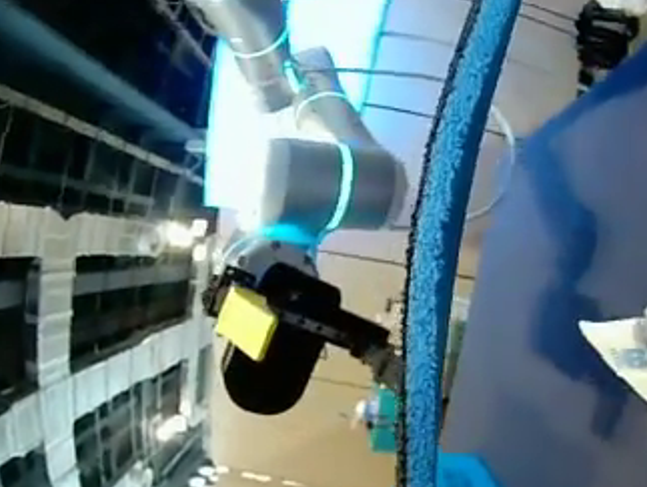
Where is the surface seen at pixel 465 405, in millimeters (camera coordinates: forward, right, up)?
(824, 301, -347)

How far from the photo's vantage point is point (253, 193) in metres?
0.457

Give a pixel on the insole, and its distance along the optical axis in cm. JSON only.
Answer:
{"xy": [431, 347], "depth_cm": 7.0}

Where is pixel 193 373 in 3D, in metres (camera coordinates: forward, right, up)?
(7.021, -2.379, -2.151)

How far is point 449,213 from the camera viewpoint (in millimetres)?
69

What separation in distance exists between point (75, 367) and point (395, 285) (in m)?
4.654

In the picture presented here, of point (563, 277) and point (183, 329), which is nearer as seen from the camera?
point (563, 277)

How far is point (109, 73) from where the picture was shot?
4.300 m

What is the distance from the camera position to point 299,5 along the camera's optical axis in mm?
1514

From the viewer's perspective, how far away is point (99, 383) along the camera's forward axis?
5.118 metres

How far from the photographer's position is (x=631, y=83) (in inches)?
15.90

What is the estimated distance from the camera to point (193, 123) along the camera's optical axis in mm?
6202

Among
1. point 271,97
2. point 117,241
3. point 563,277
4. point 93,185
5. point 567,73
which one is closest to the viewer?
point 563,277

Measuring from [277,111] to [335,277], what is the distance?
66.39 inches

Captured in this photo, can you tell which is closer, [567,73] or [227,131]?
[227,131]

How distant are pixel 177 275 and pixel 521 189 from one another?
6764mm

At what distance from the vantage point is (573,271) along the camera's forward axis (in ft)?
1.577

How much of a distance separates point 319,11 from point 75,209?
14.661 feet
